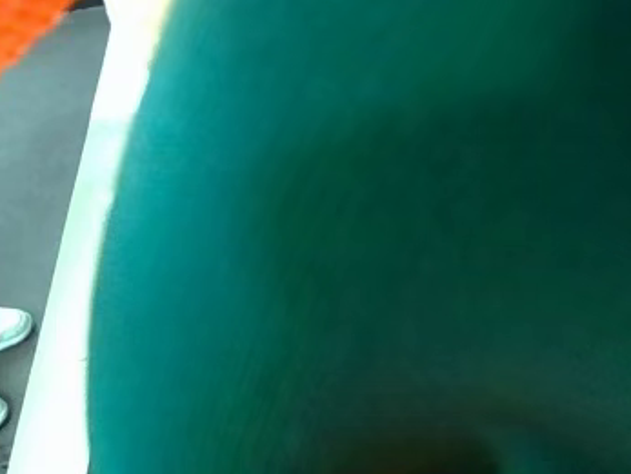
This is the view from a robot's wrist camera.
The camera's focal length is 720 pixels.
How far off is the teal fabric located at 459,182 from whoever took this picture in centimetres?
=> 6.3cm.
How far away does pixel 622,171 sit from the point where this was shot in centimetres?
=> 6.5cm.
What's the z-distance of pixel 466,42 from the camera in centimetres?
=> 6.0cm.
